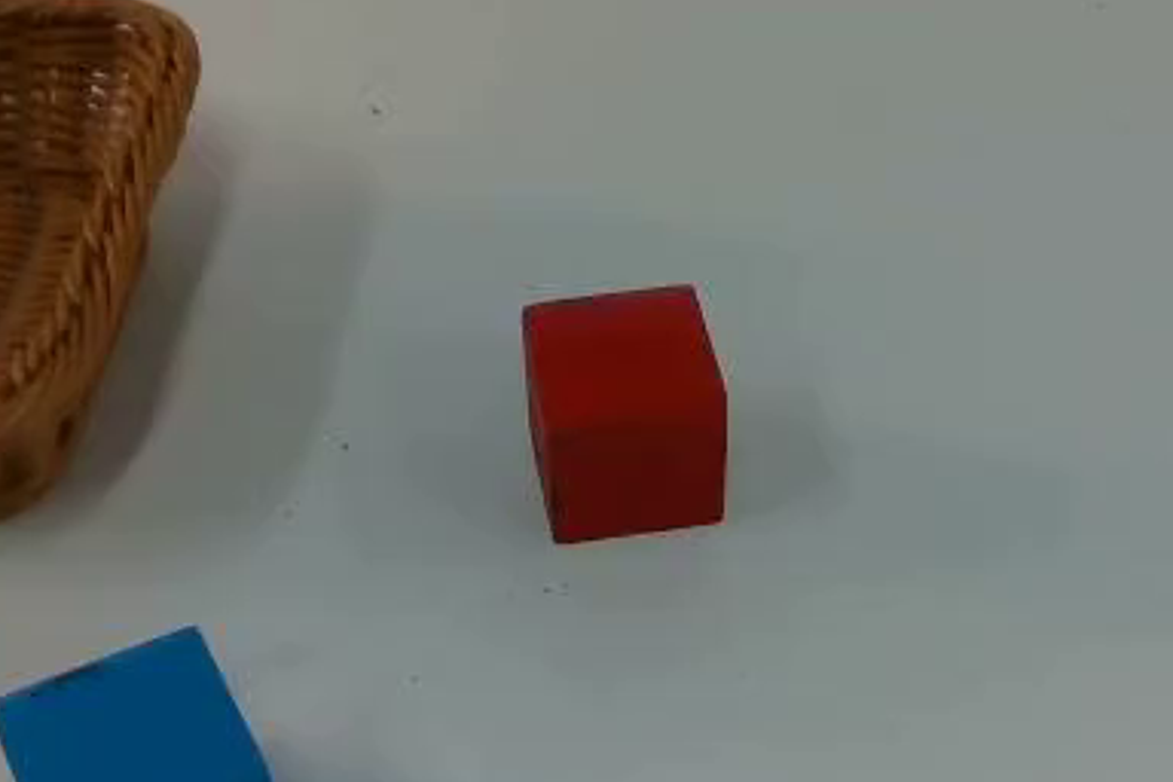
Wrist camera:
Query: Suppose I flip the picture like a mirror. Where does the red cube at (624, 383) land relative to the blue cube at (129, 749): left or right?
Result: left
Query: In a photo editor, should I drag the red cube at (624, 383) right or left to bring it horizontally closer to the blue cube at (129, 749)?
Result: left
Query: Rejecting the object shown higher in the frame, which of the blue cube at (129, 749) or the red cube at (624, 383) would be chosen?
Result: the blue cube
